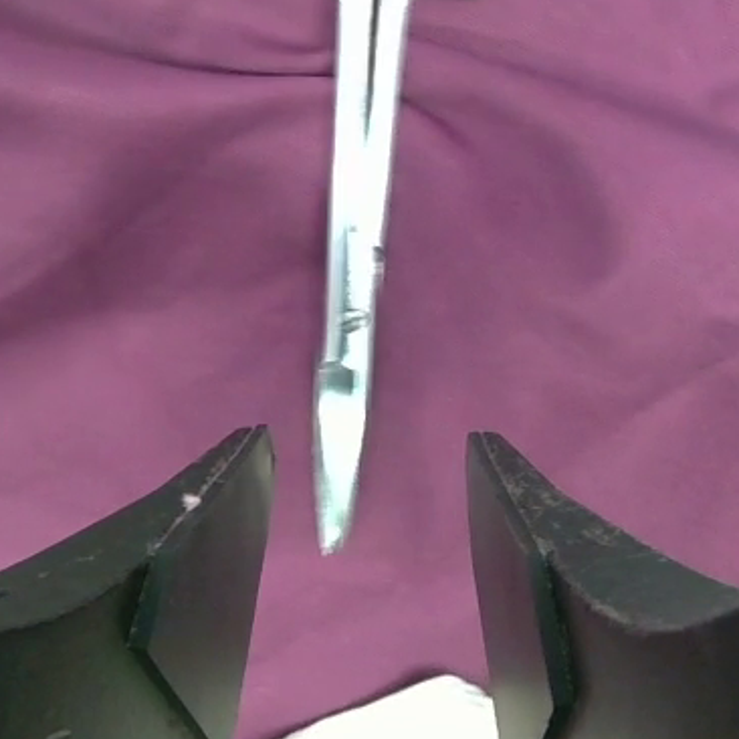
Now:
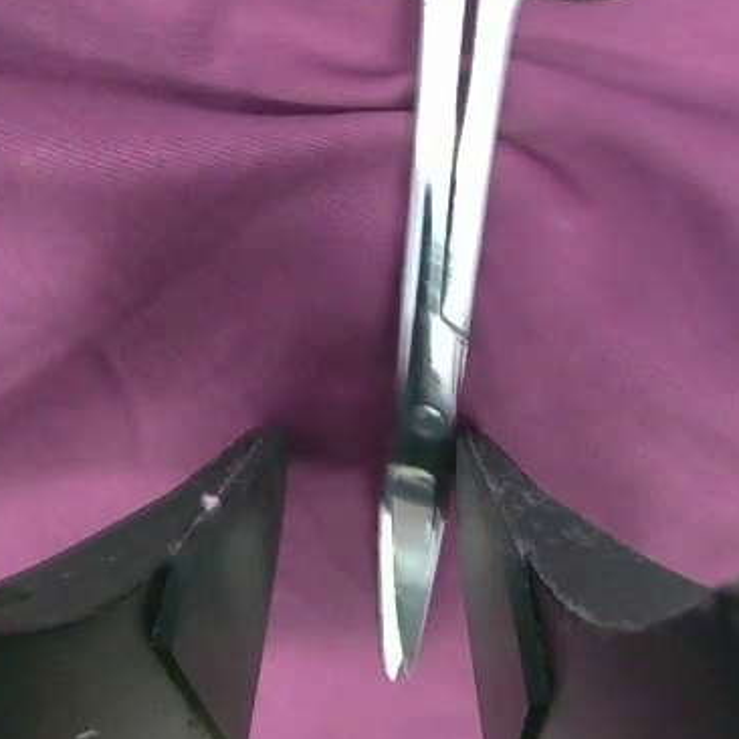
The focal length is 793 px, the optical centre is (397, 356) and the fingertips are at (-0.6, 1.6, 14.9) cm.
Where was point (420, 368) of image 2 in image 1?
[346, 281]
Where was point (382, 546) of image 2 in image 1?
[315, 435]
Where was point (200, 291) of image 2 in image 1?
[171, 213]
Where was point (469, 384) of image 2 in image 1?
[382, 290]
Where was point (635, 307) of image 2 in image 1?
[506, 227]
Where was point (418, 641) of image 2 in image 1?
[351, 512]
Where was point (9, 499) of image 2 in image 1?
[8, 400]
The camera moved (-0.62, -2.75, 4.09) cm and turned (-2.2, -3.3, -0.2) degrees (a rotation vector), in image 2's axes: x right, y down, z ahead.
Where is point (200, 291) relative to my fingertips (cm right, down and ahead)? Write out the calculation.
Match in image 1: (171, 213)
Lens distortion: small
Without the rotation = (171, 213) rotated by (2.2, 3.3, 0.2) degrees = (219, 183)
Disparity in y = 183 - 291 = -108 px
Pixels from centre = 183 - 356 = -173 px
Depth = (focal length * move down - pixels from centre * move ahead) / disparity = (793 * (-2.75) - (-173) * 4.09) / (-108) = (-2180.75 - (-707.57)) / (-108) = -1473.18 / (-108) = 13.6 cm
Right of the camera = (x - centre x) * depth / focal length = (200 - 397) * 13.6 / 793 = -3.4 cm
Down from the camera = (y - centre y) * depth / focal length = (291 - 356) * 13.6 / 793 = -1.1 cm
Offset = (right, down, depth) - fingertips = (-3.4, -1.1, 13.6) - (-0.6, 1.6, 14.9) = (-2.8, -2.7, -1.3) cm
If I closed now, would that point be between the fingertips? no
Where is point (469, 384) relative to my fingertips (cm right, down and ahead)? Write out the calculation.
Match in image 1: (382, 290)
Lens distortion: small
Without the rotation = (382, 290) rotated by (2.2, 3.3, 0.2) degrees = (428, 259)
Disparity in y = 259 - 384 = -125 px
Pixels from centre = 259 - 356 = -97 px
Depth = (focal length * move down - pixels from centre * move ahead) / disparity = (793 * (-2.75) - (-97) * 4.09) / (-125) = (-2180.75 - (-396.73)) / (-125) = -1784.02 / (-125) = 14.3 cm
Right of the camera = (x - centre x) * depth / focal length = (469 - 397) * 14.3 / 793 = 1.3 cm
Down from the camera = (y - centre y) * depth / focal length = (384 - 356) * 14.3 / 793 = 0.5 cm
Offset = (right, down, depth) - fingertips = (1.3, 0.5, 14.3) - (-0.6, 1.6, 14.9) = (1.9, -1.1, -0.6) cm
If I closed now, would that point be between the fingertips? maybe
